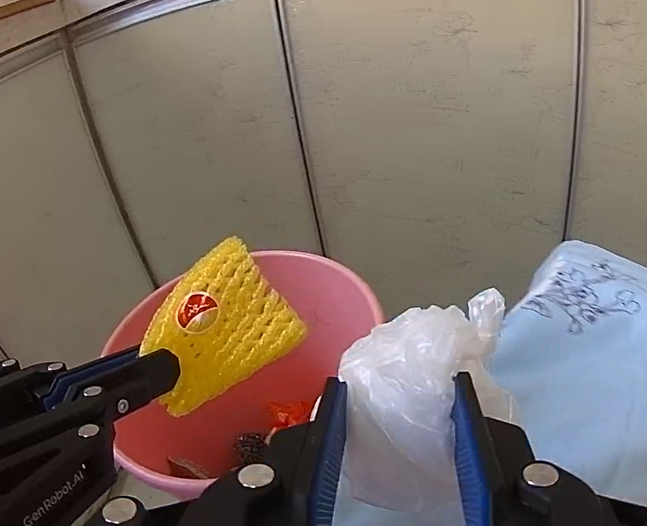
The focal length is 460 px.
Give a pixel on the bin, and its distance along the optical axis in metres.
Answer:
(342, 286), 0.358 metres

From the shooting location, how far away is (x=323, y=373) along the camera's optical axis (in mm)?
446

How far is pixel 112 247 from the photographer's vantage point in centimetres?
78.8

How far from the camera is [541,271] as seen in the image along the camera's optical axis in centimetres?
31.5

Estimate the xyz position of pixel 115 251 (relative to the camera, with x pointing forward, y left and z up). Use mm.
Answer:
(795, 390, 22)

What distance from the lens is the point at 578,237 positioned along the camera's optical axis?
648 mm

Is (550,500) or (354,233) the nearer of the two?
(550,500)

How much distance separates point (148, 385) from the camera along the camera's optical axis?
169 mm

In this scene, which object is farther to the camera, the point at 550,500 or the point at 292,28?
the point at 292,28

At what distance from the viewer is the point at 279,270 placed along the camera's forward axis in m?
0.40

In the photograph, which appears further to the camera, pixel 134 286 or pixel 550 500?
pixel 134 286

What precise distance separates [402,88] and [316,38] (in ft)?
0.45

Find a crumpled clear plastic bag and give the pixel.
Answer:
(416, 367)

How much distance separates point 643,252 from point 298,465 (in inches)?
30.20

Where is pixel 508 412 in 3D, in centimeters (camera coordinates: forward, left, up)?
(11.9, -5.2, -4.3)

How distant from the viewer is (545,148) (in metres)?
0.58

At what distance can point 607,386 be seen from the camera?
0.755 feet

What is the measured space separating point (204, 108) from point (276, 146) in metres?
0.13

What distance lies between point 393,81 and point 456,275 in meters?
0.34
